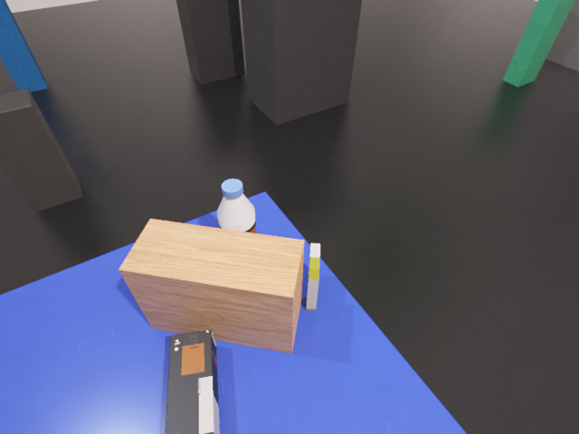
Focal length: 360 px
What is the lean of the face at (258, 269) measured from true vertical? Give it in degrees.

90

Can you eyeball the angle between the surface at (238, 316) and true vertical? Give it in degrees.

0

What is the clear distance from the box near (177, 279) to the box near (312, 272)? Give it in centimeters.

0.9

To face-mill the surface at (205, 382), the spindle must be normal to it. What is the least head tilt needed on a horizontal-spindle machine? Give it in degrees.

90

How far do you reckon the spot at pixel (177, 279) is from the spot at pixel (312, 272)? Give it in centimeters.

18.7

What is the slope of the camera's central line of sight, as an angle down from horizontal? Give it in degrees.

46

